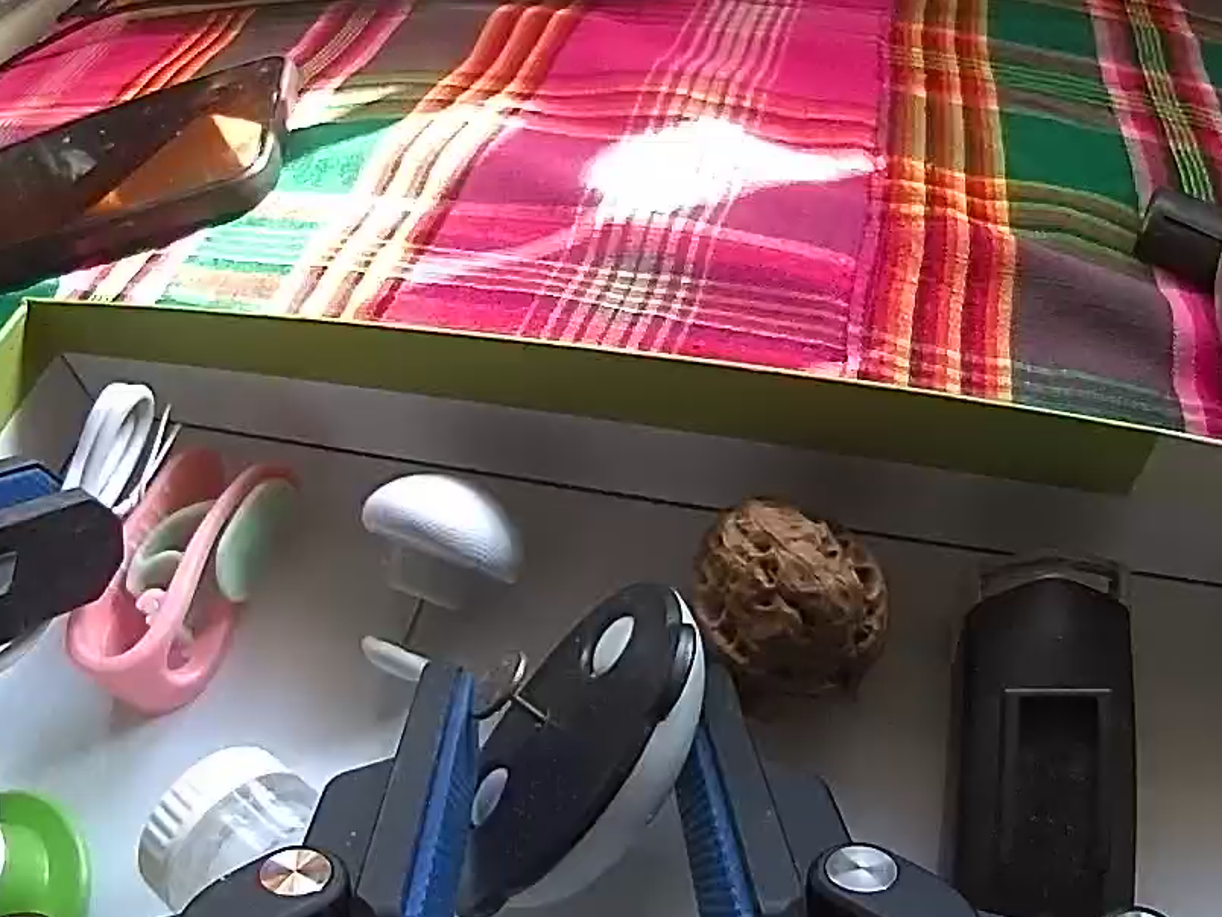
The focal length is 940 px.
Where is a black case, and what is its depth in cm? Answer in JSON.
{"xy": [1040, 744], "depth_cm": 10.2}
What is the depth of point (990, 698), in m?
0.11
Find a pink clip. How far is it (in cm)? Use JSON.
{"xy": [184, 609], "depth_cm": 13.8}
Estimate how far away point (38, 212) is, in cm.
23.7
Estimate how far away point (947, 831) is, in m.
0.12
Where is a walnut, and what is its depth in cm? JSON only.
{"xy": [794, 596], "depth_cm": 11.4}
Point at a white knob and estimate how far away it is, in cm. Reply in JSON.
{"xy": [440, 534], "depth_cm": 13.1}
